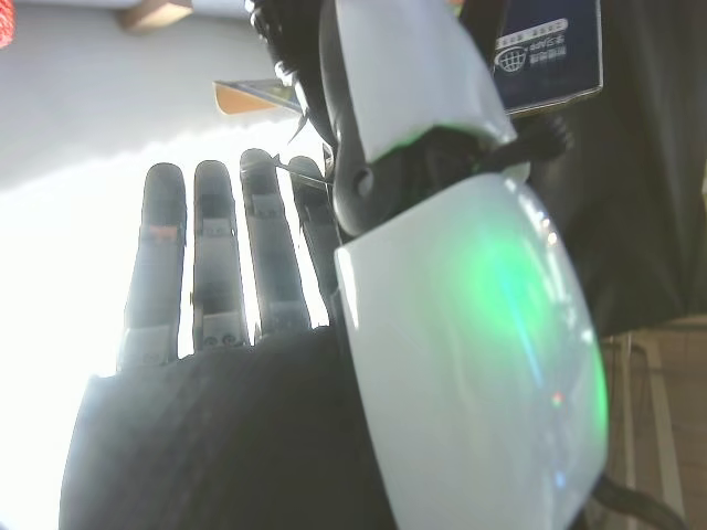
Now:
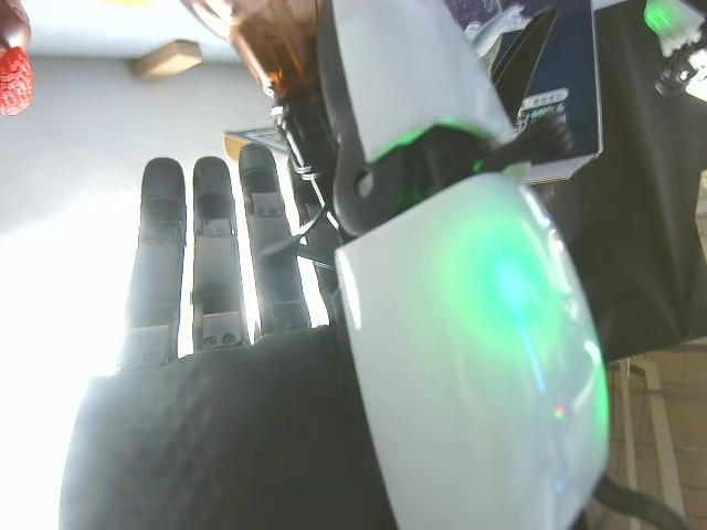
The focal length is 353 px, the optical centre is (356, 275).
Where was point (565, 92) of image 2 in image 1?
[564, 22]
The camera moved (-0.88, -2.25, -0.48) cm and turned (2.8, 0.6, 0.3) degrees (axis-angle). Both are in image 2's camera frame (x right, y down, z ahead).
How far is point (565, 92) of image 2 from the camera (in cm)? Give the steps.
Same point in image 1: (564, 22)
Lens distortion: too large to triangulate
Depth by eye ≈ 19.7 cm
